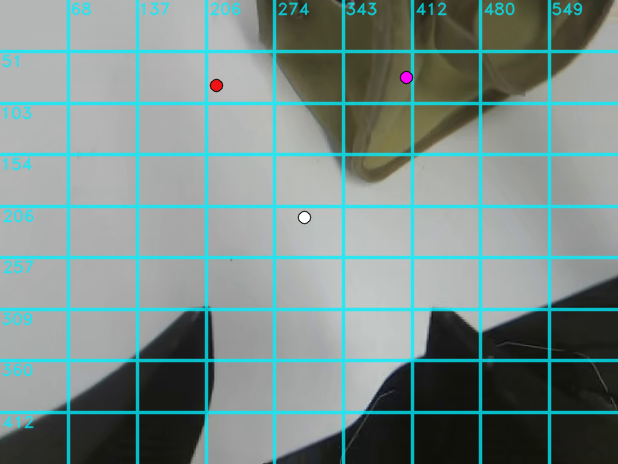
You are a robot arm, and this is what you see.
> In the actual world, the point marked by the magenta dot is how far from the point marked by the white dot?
126 mm
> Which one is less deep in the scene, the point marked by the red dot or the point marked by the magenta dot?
The point marked by the magenta dot
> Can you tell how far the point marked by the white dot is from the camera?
344 mm
